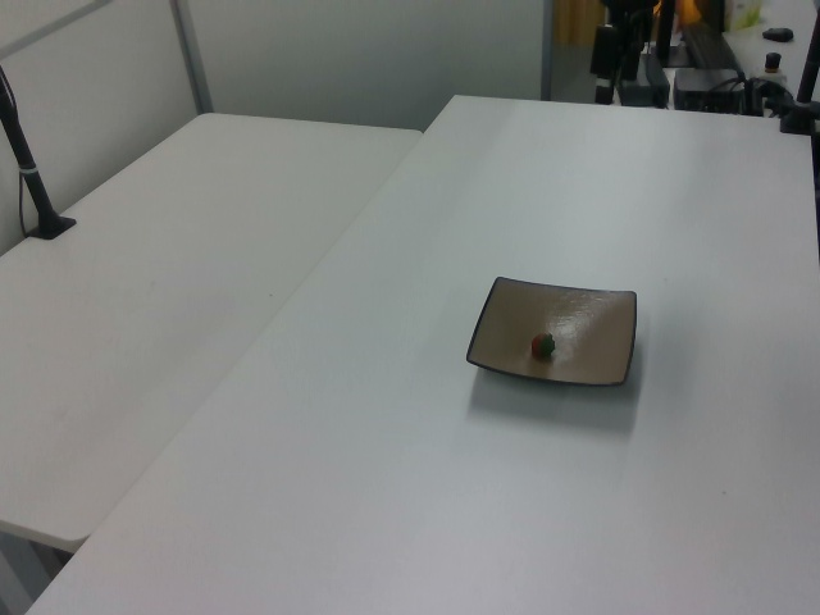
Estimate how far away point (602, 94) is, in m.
0.995
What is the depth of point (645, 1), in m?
0.936
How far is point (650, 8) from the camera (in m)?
0.944
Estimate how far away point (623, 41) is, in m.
0.972
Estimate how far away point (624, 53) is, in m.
0.969
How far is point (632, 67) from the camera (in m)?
1.058
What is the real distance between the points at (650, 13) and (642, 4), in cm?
9.4
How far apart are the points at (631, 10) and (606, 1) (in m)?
0.032
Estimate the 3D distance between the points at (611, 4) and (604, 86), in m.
0.097
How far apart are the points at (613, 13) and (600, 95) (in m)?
0.099
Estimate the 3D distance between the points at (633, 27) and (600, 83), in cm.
7.6
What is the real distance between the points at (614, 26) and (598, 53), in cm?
3.5
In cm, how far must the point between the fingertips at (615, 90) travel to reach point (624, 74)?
4.4
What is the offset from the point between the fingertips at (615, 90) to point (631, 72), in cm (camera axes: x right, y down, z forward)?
2.6, -3.0, 2.1
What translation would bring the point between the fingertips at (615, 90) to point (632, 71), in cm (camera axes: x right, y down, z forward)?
2.8, -3.1, 1.9
